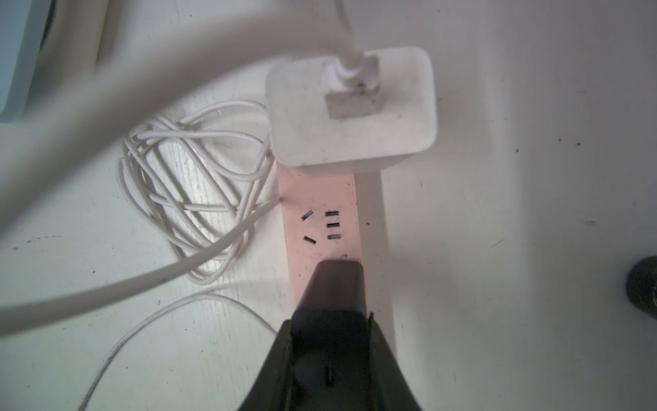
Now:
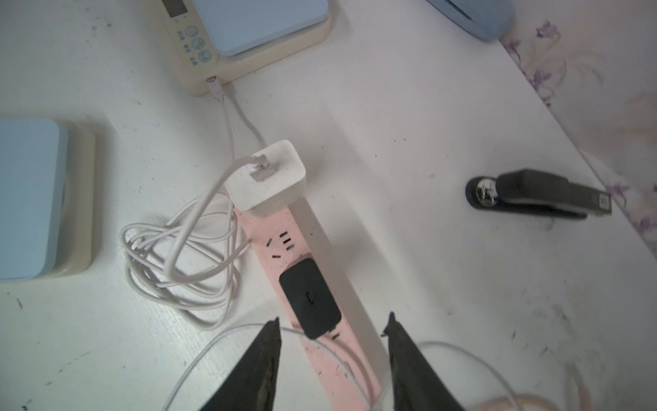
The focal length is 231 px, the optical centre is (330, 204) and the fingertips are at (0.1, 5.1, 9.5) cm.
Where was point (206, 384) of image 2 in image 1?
[176, 336]
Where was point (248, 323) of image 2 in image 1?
[245, 304]
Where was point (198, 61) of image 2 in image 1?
out of view
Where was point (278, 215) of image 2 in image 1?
[335, 181]
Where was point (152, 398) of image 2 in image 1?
[115, 319]
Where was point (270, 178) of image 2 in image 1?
[360, 121]
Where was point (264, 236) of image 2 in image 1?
[303, 203]
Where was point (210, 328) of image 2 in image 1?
[198, 279]
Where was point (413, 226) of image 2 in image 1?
[522, 284]
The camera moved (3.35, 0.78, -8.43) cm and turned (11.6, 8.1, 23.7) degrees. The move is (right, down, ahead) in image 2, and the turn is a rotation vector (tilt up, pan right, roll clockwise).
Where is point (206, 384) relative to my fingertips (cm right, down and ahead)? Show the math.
In image 1: (176, 336)
Lens distortion: small
Corrected for the turn = (176, 336) rotated by (-11.6, -8.1, -23.7) degrees = (189, 506)
Disparity in y = 506 - 384 = 122 px
Pixels from centre = 506 - 204 = 302 px
Depth = (focal length · move down - pixels from centre · move ahead) / disparity = (231 · 0.78 - 302 · (-8.43)) / 122 = (180.18 - (-2545.86)) / 122 = 2726.04 / 122 = 22.3 cm
Right of the camera ≈ -12.1 cm
Down from the camera ≈ 16.3 cm
Offset = (right, down, depth) - fingertips = (-12.1, 16.3, 22.3) - (0.1, 5.1, 9.5) = (-12.2, 11.2, 12.8) cm
If I closed now, would that point be between the fingertips? no
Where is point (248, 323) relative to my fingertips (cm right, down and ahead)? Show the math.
In image 1: (245, 304)
Lens distortion: small
Corrected for the turn = (245, 304) rotated by (-11.6, -8.1, -23.7) degrees = (261, 413)
Disparity in y = 413 - 323 = 90 px
Pixels from centre = 413 - 204 = 209 px
Depth = (focal length · move down - pixels from centre · move ahead) / disparity = (231 · 0.78 - 209 · (-8.43)) / 90 = (180.18 - (-1761.87)) / 90 = 1942.05 / 90 = 21.6 cm
Right of the camera ≈ -7.8 cm
Down from the camera ≈ 10.4 cm
Offset = (right, down, depth) - fingertips = (-7.8, 10.4, 21.6) - (0.1, 5.1, 9.5) = (-7.9, 5.3, 12.1) cm
If I closed now, would that point be between the fingertips? no
